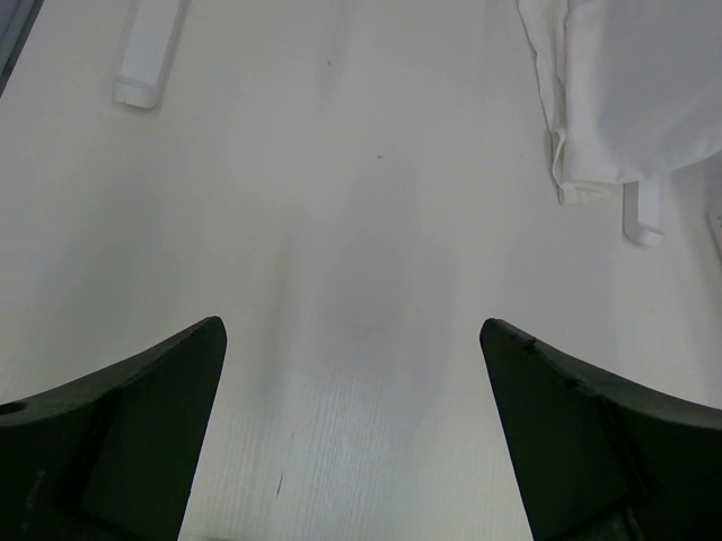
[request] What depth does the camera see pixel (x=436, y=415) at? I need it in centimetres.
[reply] 38.2 centimetres.
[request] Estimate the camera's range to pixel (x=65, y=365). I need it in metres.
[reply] 0.321 metres.
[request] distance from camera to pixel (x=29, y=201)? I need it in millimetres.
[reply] 339 millimetres.
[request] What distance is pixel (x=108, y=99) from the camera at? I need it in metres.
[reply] 0.371 metres.
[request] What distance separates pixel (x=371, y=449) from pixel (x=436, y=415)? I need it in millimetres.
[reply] 64 millimetres.
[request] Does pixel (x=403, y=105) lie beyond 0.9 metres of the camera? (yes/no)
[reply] No.
